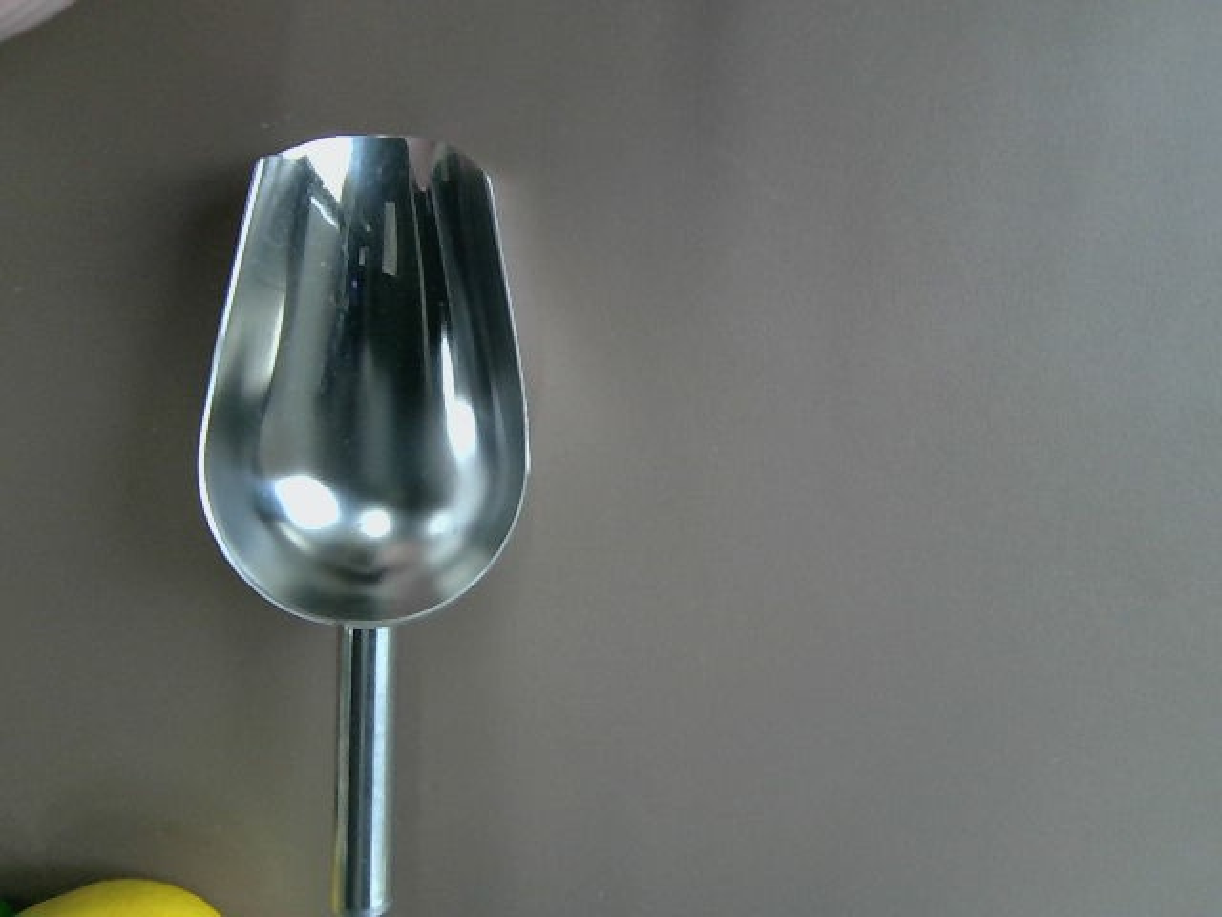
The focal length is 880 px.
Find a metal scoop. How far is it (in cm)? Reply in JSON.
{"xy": [363, 440], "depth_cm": 27.4}
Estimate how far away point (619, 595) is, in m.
0.313
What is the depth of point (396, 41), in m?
0.272
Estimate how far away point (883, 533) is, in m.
0.308
